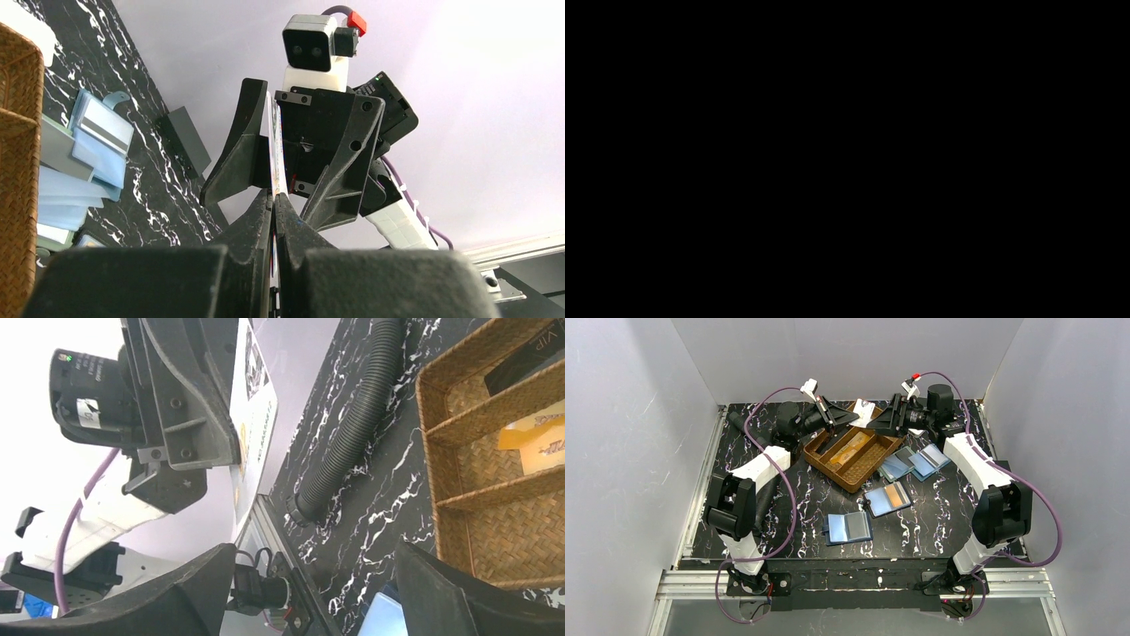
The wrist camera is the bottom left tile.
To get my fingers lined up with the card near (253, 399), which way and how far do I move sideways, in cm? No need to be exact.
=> 2 centimetres to the left
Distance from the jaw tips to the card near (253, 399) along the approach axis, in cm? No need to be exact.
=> 3 centimetres
